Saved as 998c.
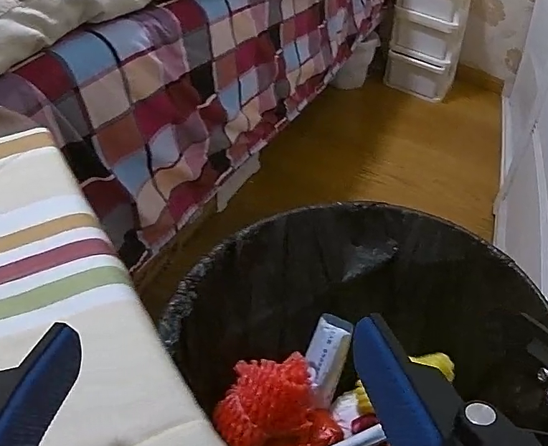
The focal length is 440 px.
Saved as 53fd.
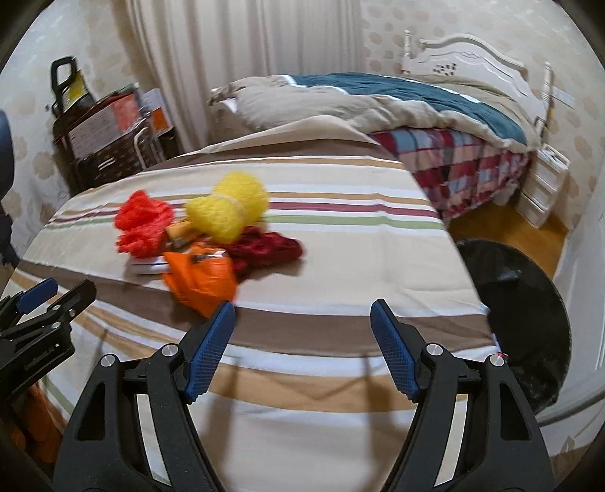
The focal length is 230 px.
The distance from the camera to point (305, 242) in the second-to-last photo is 32.4 centimeters.
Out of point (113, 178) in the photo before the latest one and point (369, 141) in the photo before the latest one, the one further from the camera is point (369, 141) in the photo before the latest one.
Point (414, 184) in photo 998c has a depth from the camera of 129.1 centimeters.
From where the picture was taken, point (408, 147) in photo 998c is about 143.7 centimeters away.
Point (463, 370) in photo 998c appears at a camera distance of 31.7 centimeters.
